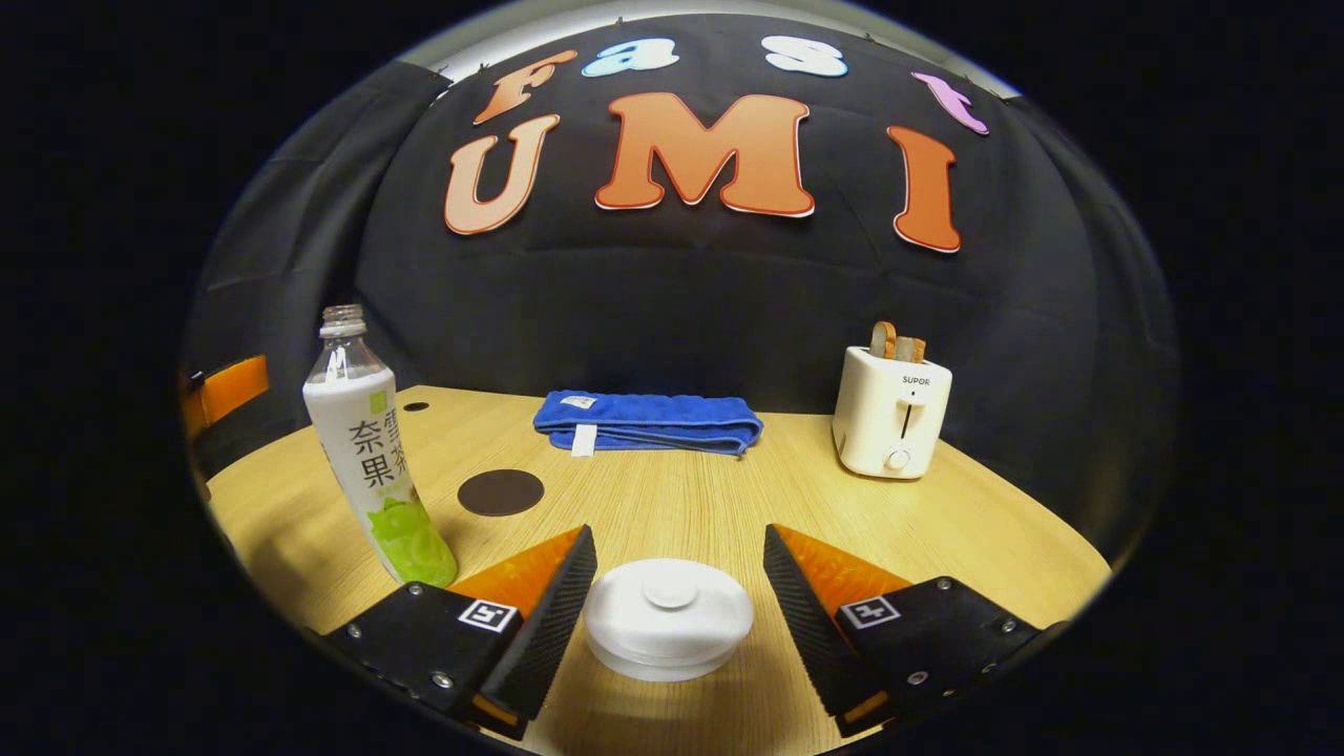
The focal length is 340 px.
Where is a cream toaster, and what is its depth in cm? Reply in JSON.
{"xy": [890, 412], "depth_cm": 35.2}
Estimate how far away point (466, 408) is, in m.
0.592
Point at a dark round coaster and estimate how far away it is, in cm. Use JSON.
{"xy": [501, 491], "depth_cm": 32.1}
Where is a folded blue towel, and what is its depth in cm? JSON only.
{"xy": [645, 420], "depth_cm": 52.3}
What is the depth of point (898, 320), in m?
0.545
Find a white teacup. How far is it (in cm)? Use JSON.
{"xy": [668, 630], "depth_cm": 10.9}
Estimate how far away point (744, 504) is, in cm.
33.7
